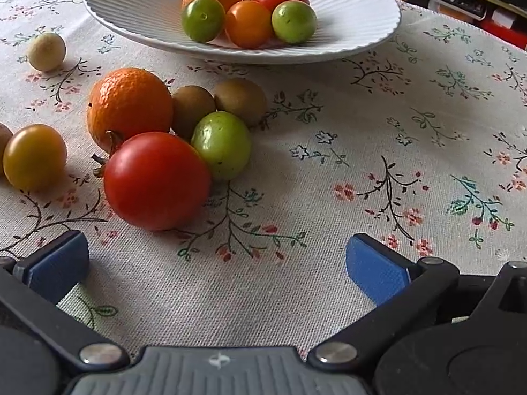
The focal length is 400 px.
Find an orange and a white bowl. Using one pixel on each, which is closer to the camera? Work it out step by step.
Orange: pixel (130, 104), depth ≈ 16.1 cm
White bowl: pixel (125, 6), depth ≈ 24.5 cm
Comparison: 16.1 < 24.5
Closer to the camera: orange
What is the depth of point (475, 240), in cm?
15.4
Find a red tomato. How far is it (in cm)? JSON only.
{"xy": [158, 180], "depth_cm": 14.1}
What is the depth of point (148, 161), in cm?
14.2
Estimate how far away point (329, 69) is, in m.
0.244
